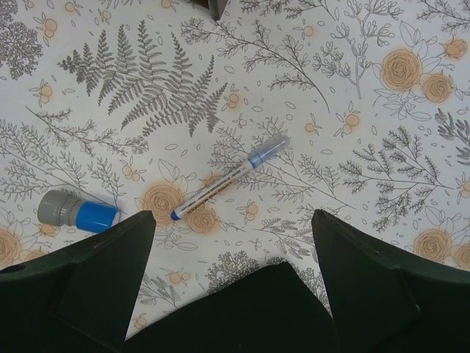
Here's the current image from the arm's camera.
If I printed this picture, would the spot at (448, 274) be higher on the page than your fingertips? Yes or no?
no
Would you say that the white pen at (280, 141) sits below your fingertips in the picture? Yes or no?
no
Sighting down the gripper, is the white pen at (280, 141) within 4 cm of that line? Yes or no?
no
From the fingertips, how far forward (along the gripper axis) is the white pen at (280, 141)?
12.3 cm
